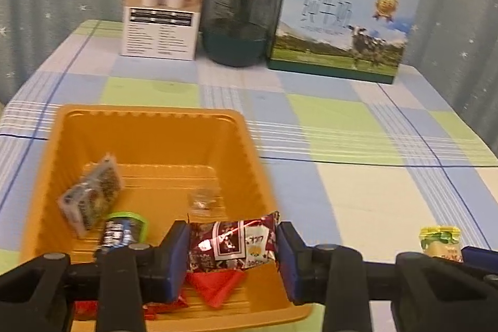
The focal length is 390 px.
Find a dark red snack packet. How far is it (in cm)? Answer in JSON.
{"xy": [233, 242], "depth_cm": 14.4}
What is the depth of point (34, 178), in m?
0.40
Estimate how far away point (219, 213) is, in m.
0.41
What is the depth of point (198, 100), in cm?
59.2
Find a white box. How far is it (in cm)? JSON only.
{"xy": [164, 4], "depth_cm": 63.8}
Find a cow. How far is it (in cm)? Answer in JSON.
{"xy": [369, 48], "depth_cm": 72.3}
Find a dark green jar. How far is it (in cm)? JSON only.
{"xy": [240, 17], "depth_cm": 66.7}
